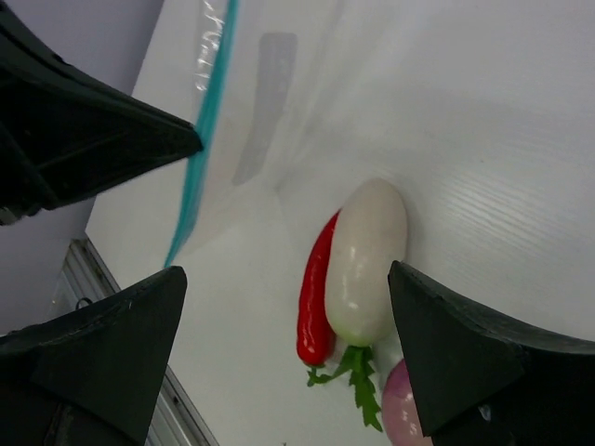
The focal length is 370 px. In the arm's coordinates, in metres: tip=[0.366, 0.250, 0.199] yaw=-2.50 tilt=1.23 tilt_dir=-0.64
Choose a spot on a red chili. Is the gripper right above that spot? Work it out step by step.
Red chili: at (317, 336)
Spot straight below the gripper: (430, 294)
Offset right in the image: about -0.089 m
Offset up in the image: about -0.030 m
Image right, in the arm's axes = (cos(yaw), sin(yaw)) = (cos(-2.50), sin(-2.50)) = (-0.801, -0.598)
Image up, in the arm's axes = (-sin(yaw), cos(yaw)) = (0.598, -0.801)
Move = offset right * image right + offset up * image up = -0.089 * (-0.801, -0.598) + (-0.030) * (0.598, -0.801) = (0.053, 0.077) m
Goal = tip + move = (0.366, 0.250) + (0.053, 0.077) = (0.419, 0.327) m
Length of the move = sqrt(0.053^2 + 0.077^2) = 0.093 m
Lined up (within 0.02 m)? 0.093 >= 0.02, so no
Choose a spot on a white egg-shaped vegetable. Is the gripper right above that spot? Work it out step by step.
White egg-shaped vegetable: at (370, 231)
Spot straight below the gripper: (430, 294)
Offset right in the image: about -0.023 m
Offset up in the image: about 0.043 m
Image right, in the arm's axes = (cos(yaw), sin(yaw)) = (cos(-2.50), sin(-2.50)) = (-0.801, -0.598)
Image up, in the arm's axes = (-sin(yaw), cos(yaw)) = (0.598, -0.801)
Move = offset right * image right + offset up * image up = -0.023 * (-0.801, -0.598) + 0.043 * (0.598, -0.801) = (0.044, -0.021) m
Goal = tip + move = (0.366, 0.250) + (0.044, -0.021) = (0.410, 0.229) m
Length of the move = sqrt(0.044^2 + (-0.021)^2) = 0.049 m
Lined up (within 0.02 m)? 0.049 >= 0.02, so no
